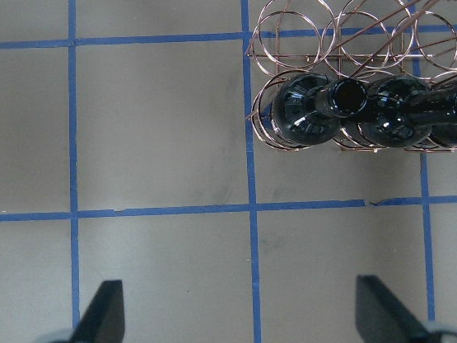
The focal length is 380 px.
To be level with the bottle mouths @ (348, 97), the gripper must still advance 123 mm.
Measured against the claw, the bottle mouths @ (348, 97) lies right.
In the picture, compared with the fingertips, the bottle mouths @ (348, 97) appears higher.
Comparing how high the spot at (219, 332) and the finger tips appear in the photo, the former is lower.
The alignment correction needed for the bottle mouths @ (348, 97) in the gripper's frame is 89 mm to the right and 82 mm up.
